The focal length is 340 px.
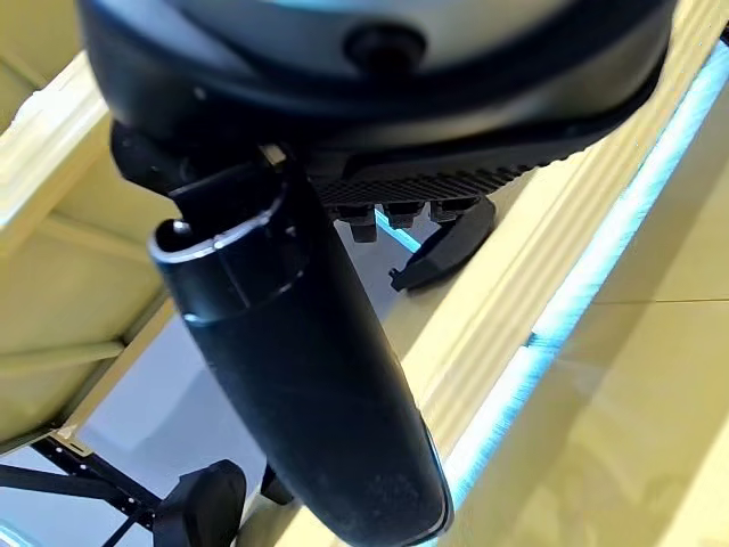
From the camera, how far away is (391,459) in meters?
0.066

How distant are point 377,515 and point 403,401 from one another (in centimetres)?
2.7

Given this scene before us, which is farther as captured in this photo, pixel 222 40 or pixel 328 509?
pixel 328 509

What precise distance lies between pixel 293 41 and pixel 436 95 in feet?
0.065

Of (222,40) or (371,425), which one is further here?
(371,425)

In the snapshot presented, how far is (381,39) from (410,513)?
85 millimetres

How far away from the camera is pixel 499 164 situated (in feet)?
0.204

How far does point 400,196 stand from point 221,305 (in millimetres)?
44

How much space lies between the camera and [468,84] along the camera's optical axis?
0.153ft

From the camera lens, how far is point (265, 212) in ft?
0.160

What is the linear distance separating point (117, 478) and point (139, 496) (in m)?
0.057

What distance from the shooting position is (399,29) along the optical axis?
1.63 inches

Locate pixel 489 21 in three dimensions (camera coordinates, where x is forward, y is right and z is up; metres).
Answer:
(0.041, 0.015, 0.032)

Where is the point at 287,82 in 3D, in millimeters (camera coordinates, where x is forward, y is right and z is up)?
(44, -10, 26)

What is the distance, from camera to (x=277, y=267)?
51 millimetres

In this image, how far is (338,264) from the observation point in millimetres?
56

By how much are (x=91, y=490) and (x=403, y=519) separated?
2.822 ft

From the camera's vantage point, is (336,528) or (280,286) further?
(336,528)

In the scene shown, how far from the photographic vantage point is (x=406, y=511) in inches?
2.88

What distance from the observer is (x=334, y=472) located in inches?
2.55

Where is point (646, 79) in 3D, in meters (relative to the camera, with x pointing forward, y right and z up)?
(0.053, 0.043, 0.032)
